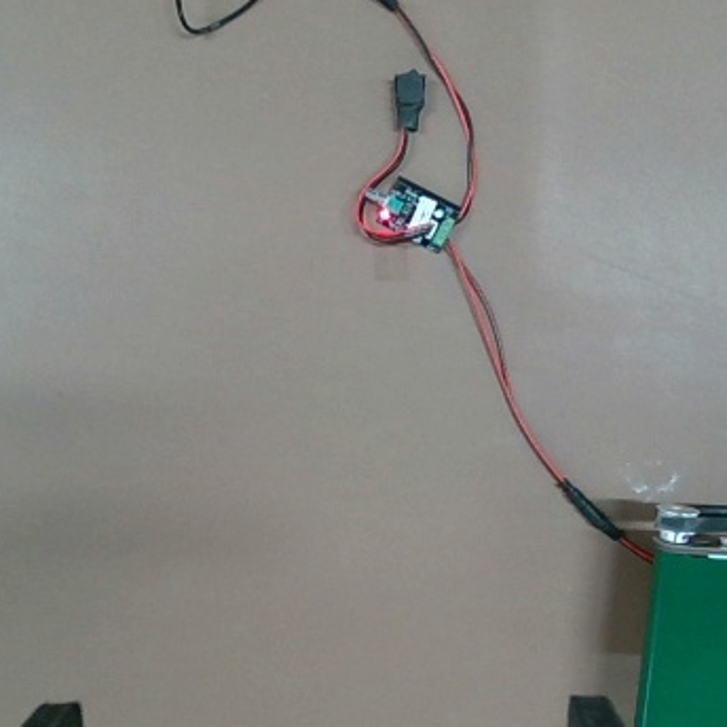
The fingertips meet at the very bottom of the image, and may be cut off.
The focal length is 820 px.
### Measure how far the small circuit board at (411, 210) is from the gripper's fingertips. (in centimetres)
44 centimeters

